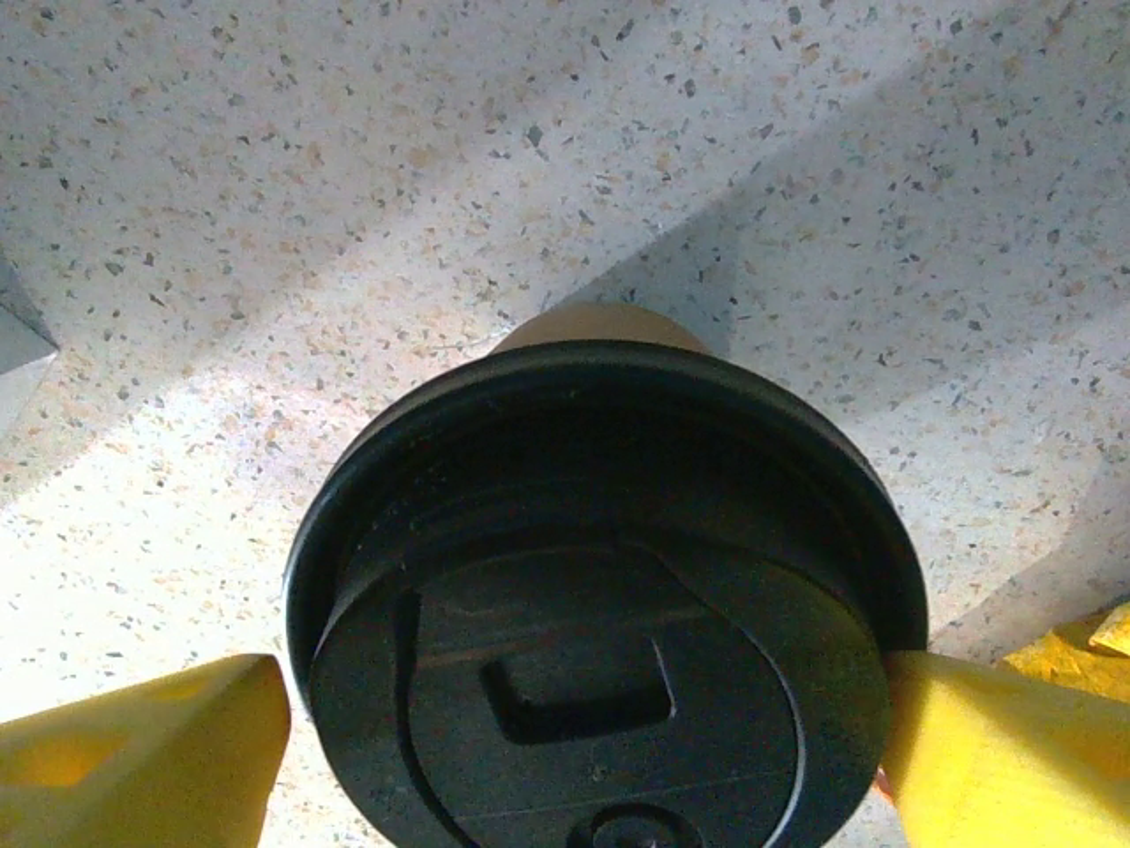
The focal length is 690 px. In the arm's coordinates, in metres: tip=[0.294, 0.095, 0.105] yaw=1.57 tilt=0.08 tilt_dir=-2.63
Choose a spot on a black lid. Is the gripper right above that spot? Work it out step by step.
Black lid: at (602, 583)
Spot straight below the gripper: (577, 687)
Offset right in the picture ≈ 0.004 m
Offset up in the picture ≈ 0.025 m
Picture right, in the arm's axes = (cos(yaw), sin(yaw)) = (cos(1.57), sin(1.57)) = (0.001, 1.000)
Picture up, in the arm's axes = (-sin(yaw), cos(yaw)) = (-1.000, 0.001)
Move = offset right × picture right + offset up × picture up = 0.004 × (0.001, 1.000) + 0.025 × (-1.000, 0.001) = (-0.025, 0.004) m
Goal = tip + move = (0.294, 0.095) + (-0.025, 0.004) = (0.269, 0.099) m
Distance to move = √((-0.025)² + 0.004²) = 0.025 m
Lined up (within 0.02 m)? 0.025 ≥ 0.02, so no
